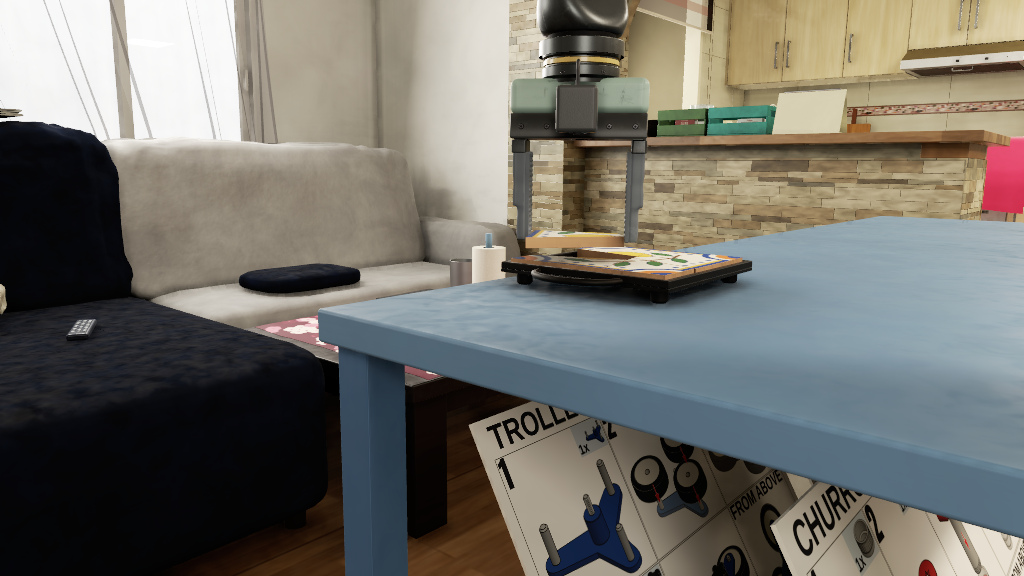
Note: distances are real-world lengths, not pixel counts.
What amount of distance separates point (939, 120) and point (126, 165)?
455.7cm

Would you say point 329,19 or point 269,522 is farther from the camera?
point 329,19

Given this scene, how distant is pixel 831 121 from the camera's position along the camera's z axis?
253.0cm

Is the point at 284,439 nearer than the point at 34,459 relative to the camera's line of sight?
No

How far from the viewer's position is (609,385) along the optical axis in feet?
1.168

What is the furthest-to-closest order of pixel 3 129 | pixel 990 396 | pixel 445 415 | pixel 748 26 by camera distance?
pixel 748 26 → pixel 3 129 → pixel 445 415 → pixel 990 396

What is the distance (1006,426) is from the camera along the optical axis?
0.953 feet

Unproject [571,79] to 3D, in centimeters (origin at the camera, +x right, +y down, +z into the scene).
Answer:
(4.7, -16.5, 56.8)

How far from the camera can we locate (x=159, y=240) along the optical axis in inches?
101.41

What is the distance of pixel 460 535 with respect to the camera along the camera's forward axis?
1818 millimetres

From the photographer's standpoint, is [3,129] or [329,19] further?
[329,19]

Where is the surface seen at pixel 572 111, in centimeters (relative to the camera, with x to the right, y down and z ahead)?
(4.7, -13.7, 55.6)

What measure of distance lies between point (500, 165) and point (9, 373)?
7.524 feet

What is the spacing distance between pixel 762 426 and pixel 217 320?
2.216 meters

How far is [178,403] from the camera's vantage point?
150.1 cm

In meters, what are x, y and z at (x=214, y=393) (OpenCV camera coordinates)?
(-0.647, 0.230, 1.561)

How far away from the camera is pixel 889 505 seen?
19.24 inches

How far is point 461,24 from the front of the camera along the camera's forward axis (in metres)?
3.509

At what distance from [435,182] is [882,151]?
2.110 meters

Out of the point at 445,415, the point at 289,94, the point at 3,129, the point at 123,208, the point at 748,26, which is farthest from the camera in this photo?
the point at 748,26

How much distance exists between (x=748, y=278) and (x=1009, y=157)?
13.138ft

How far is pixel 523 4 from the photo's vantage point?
3.247 meters

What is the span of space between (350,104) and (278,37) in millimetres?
507
